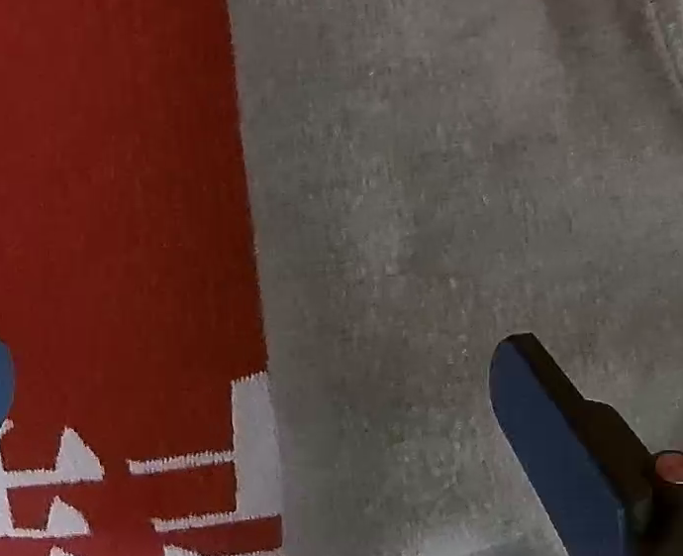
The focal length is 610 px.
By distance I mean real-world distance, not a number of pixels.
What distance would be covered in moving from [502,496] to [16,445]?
0.561 feet

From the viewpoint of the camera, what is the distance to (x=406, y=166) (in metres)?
0.177

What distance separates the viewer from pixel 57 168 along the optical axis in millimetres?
202

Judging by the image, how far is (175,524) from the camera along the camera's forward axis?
0.705 feet

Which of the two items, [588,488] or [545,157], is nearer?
[588,488]

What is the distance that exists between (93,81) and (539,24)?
16.1 centimetres

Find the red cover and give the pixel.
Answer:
[48, 183]

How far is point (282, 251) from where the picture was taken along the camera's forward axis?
17.8cm

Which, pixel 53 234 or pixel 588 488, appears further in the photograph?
pixel 53 234

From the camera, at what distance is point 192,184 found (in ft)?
0.682

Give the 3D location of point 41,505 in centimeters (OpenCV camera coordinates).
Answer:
(-11.1, 9.4, 20.8)

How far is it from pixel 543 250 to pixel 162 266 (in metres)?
0.127

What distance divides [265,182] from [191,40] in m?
0.072

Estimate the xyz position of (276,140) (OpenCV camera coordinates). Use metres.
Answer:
(-0.019, -0.041, 0.178)

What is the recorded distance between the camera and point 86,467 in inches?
8.20

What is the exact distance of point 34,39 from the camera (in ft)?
0.655

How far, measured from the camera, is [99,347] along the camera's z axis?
8.10 inches
